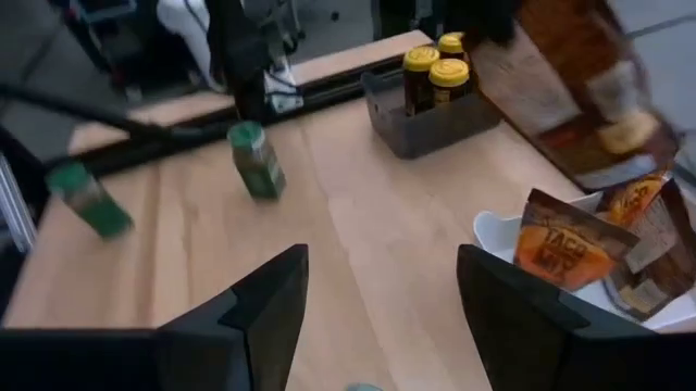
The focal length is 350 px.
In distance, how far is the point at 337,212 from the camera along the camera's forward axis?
18.35 inches

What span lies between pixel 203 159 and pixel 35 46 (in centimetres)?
407.7

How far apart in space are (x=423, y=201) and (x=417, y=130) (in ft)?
0.31

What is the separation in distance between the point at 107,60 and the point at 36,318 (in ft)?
8.19

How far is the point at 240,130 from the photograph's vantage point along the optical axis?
433 millimetres

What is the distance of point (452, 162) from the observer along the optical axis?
0.50 meters

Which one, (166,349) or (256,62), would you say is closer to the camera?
(166,349)

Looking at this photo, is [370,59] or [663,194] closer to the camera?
[663,194]

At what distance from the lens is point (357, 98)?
63.2cm

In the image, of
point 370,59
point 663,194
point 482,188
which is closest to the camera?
point 663,194

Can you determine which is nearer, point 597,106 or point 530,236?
point 597,106

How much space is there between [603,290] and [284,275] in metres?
0.38

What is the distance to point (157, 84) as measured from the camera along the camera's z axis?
8.133 feet

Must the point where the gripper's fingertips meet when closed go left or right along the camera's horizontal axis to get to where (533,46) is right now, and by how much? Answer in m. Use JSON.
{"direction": "right", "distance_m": 0.087}

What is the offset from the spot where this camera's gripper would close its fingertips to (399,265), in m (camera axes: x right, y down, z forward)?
(0.046, 0.060, 0.292)

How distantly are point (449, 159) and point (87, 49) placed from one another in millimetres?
2678

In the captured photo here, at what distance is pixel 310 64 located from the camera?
2.393 ft

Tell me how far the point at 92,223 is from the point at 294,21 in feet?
8.93

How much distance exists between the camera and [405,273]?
394 mm

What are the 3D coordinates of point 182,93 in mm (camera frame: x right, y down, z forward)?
(-1153, -705, 2407)

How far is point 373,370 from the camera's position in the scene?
33.3cm

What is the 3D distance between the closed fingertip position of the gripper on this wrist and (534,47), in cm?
15.1

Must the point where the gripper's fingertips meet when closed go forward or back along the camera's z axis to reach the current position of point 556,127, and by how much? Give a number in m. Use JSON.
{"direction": "forward", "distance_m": 0.093}

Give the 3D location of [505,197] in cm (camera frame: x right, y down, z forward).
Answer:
(19.6, 0.1, 44.4)

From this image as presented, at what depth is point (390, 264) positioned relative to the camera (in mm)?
404

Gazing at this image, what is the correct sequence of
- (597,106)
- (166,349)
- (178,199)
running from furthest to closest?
1. (178,199)
2. (597,106)
3. (166,349)

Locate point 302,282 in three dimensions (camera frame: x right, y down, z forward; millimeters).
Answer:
(-13, 23, 95)
